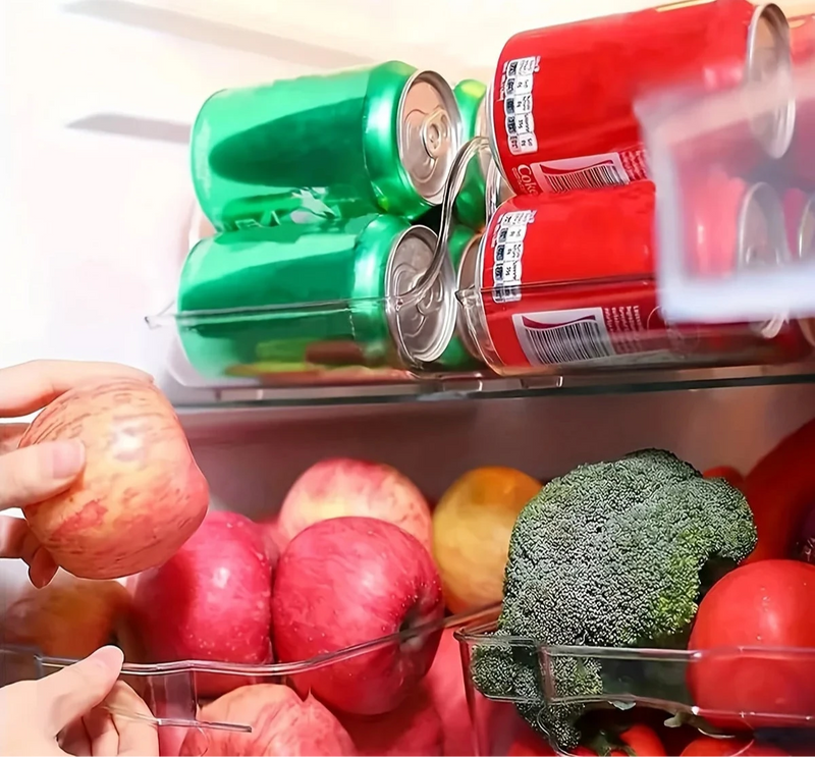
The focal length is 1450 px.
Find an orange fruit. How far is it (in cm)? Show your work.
Location: (478, 534)
Opposite edges: (454, 611), (497, 467)
Size in pixels = sqrt((497 - 454)^2 + (611 - 467)^2) = 150 px
Physical size: about 6.3 cm
Distance from the camera = focal length * physical size / size in pixels = 1450 * 6.3 / 150 = 60.9 cm
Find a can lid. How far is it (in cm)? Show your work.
Location: (763, 240)
Opposite edges: (757, 183), (771, 336)
Size in pixels = sqrt((771 - 757)^2 + (336 - 183)^2) = 154 px
Physical size: about 5.4 cm
Distance from the camera = focal length * physical size / size in pixels = 1450 * 5.4 / 154 = 50.8 cm
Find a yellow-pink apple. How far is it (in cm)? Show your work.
Location: (118, 481)
Opposite edges: (118, 577), (120, 379)
Size in pixels = sqrt((120 - 118)^2 + (577 - 379)^2) = 198 px
Physical size: about 7.1 cm
Distance from the camera = focal length * physical size / size in pixels = 1450 * 7.1 / 198 = 52.0 cm
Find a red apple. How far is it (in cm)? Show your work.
Location: (356, 609)
Opposite edges: (341, 518), (372, 713)
Size in pixels = sqrt((372 - 341)^2 + (713 - 518)^2) = 197 px
Physical size: about 7.7 cm
Distance from the camera = focal length * physical size / size in pixels = 1450 * 7.7 / 197 = 56.7 cm
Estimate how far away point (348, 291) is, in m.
0.597
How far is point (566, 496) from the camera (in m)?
0.541
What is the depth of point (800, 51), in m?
0.536
